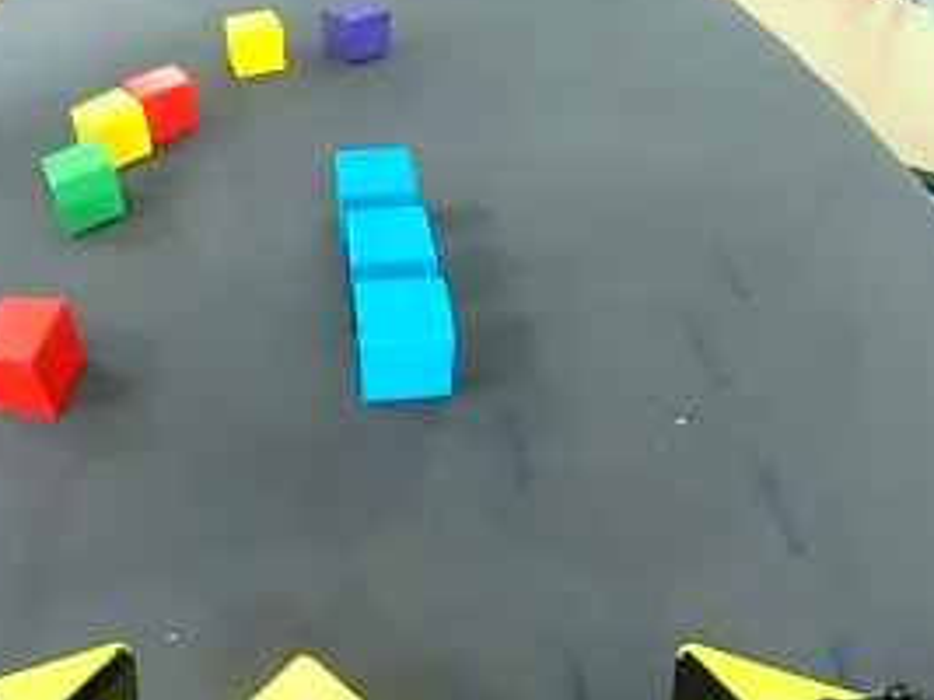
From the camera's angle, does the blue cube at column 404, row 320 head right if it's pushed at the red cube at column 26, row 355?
no

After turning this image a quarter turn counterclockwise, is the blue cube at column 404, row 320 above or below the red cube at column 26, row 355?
above

